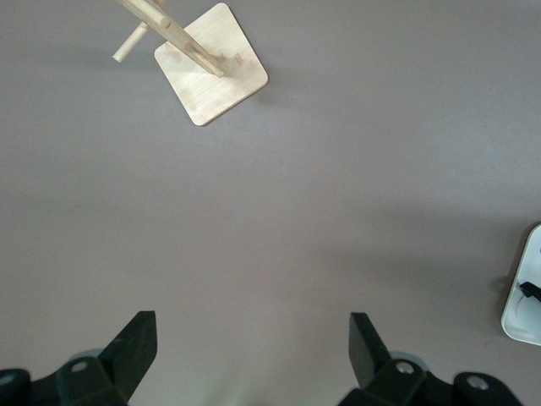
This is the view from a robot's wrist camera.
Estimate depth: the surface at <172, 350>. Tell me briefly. Seen from the camera, the surface at <172, 350> lies at a depth of 69.3 centimeters.
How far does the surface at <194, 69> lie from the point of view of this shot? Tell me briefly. The z-distance from the camera to the surface at <194, 69> is 59.7 centimeters.
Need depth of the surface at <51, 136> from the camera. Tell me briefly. The distance between the lens and the surface at <51, 136> is 66.1 centimeters.
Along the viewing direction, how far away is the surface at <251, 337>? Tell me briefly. From where the picture was taken, the surface at <251, 337> is about 66.4 centimeters away.
